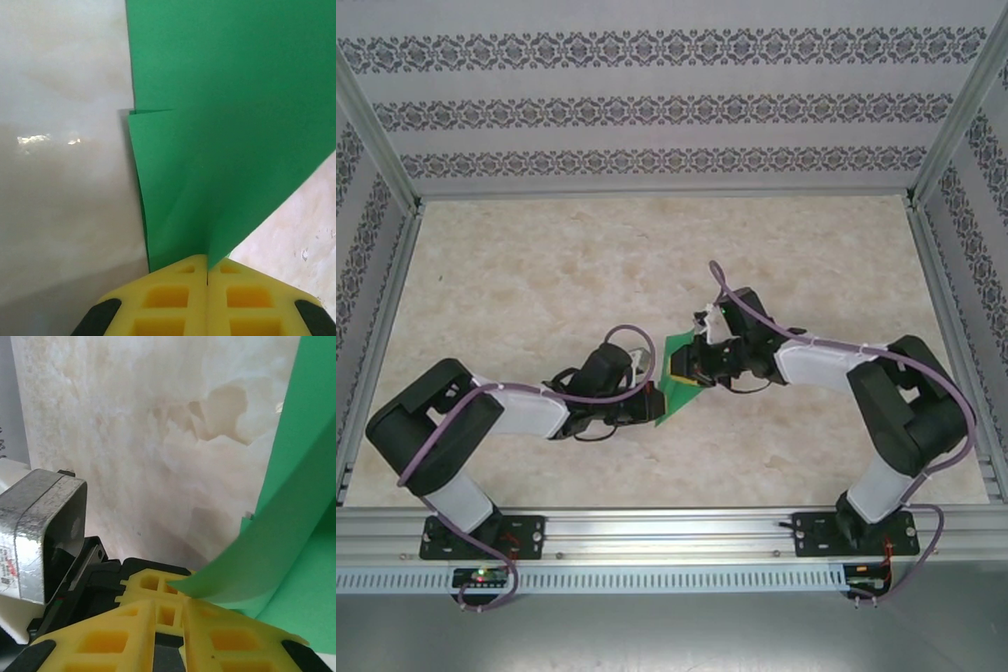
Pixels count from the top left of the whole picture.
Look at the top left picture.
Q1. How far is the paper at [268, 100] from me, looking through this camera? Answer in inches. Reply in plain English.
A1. The depth is 3.7 inches.

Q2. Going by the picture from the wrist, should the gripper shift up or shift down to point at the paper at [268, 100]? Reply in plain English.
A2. Nudge it up.

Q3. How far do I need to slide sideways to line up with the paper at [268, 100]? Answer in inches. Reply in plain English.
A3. 0.8 inches right.

